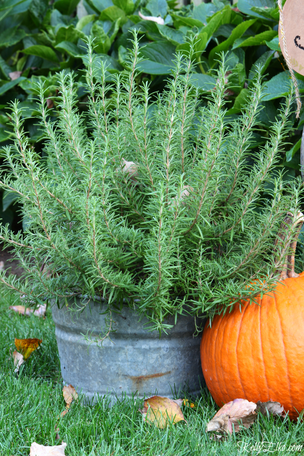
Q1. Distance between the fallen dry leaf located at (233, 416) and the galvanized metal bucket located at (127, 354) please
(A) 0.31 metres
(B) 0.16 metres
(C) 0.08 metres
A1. A

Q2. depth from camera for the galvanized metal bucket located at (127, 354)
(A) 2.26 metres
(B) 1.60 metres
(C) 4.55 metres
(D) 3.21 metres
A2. B

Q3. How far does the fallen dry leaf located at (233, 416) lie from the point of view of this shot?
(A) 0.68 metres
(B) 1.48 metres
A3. B

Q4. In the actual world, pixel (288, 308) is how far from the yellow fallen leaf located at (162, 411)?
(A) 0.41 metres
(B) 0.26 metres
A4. A

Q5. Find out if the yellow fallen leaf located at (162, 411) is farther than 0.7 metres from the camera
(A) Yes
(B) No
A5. A

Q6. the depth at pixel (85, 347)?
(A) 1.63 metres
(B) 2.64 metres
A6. A

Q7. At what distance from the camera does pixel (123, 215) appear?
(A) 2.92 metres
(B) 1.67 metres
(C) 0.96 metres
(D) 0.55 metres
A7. B

